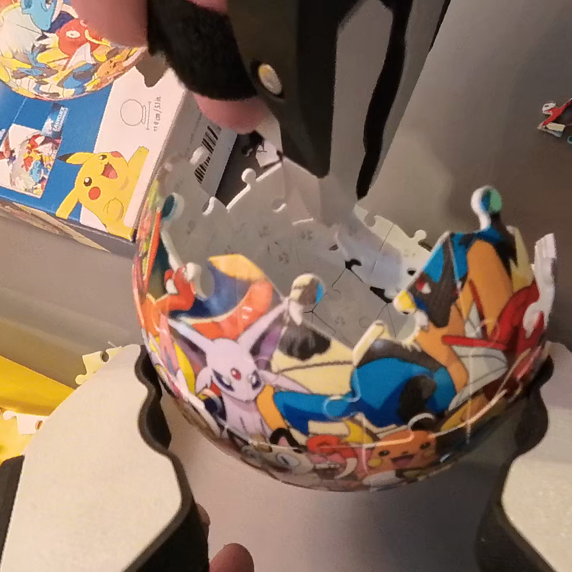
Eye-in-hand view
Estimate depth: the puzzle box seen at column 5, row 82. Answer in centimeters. 25.5 cm
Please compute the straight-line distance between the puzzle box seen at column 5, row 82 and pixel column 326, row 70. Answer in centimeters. 22.2 cm
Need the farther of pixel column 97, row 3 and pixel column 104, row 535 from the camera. pixel column 97, row 3
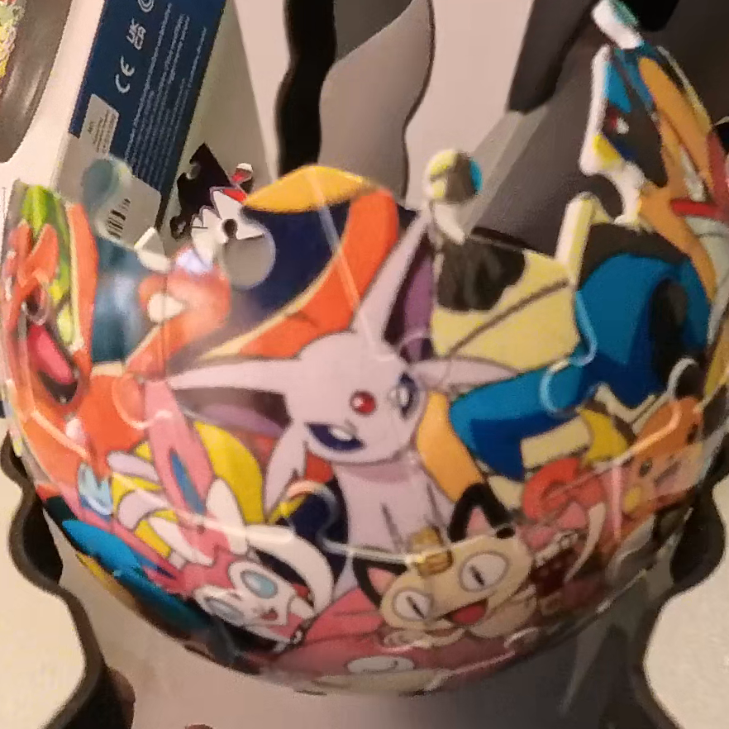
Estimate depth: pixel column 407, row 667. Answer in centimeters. 8.2 cm
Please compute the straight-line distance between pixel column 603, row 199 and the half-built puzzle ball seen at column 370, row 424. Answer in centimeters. 3.3 cm
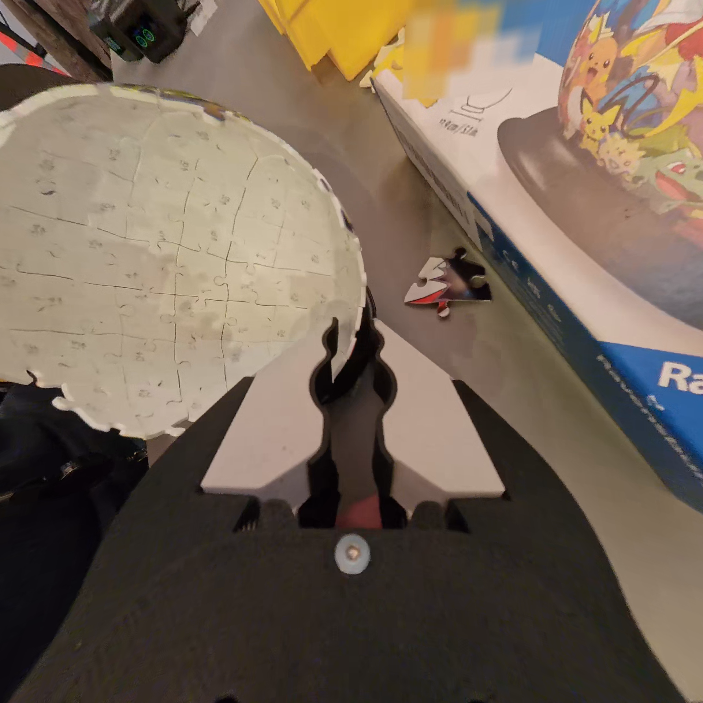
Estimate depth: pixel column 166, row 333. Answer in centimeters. 14.3 cm
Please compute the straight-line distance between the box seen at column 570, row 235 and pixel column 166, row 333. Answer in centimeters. 16.4 cm
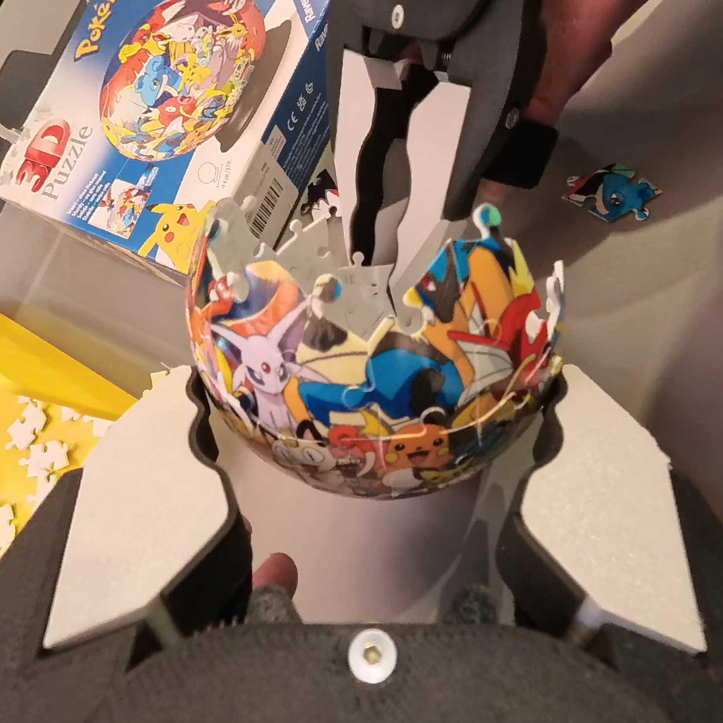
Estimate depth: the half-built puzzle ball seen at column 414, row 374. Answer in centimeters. 7.7 cm
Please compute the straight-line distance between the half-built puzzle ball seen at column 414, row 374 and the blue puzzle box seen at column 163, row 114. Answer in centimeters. 26.0 cm
